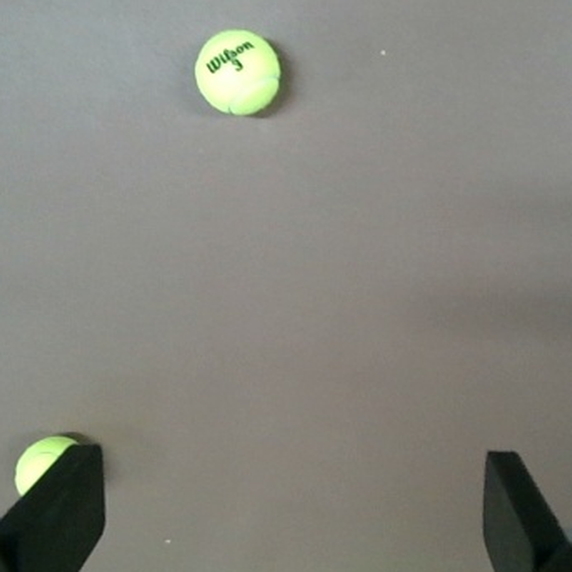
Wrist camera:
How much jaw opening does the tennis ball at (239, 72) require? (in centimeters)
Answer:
To grasp the tennis ball at (239, 72), the gripper must open about 6.6 centimeters.
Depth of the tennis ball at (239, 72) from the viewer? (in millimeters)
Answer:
Relative to the camera, the tennis ball at (239, 72) sits at a depth of 510 millimeters.
